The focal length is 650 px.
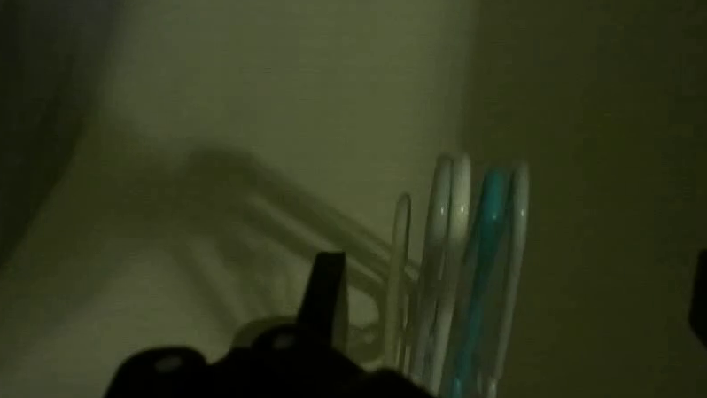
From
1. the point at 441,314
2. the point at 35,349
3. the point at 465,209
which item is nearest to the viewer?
the point at 465,209

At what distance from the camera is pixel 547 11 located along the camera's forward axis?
72.5 cm

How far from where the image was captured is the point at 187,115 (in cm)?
66.7

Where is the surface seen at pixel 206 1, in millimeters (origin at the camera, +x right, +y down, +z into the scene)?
(-153, -208, 694)

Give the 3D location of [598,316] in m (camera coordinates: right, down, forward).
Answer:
(0.252, 0.121, 0.653)

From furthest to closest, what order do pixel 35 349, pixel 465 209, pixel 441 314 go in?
pixel 35 349, pixel 441 314, pixel 465 209

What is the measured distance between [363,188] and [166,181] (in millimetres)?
194

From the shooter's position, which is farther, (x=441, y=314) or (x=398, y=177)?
(x=398, y=177)

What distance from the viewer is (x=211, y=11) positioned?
2.271ft

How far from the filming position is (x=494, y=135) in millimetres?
689

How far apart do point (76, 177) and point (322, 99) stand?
250 millimetres

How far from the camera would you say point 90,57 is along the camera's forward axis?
645mm

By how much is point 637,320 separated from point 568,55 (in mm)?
298

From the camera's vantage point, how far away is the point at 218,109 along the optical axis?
26.41 inches

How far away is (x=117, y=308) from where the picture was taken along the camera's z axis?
0.63m

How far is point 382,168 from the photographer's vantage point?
2.209 ft

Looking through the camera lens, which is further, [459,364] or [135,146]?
[135,146]

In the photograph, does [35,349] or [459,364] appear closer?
[459,364]

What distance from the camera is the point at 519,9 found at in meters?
0.72

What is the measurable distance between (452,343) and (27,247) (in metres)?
0.49

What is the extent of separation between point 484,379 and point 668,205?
0.48 m

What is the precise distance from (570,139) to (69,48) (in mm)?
504

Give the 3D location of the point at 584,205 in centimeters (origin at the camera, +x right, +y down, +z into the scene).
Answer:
(24.6, 0.7, 67.7)
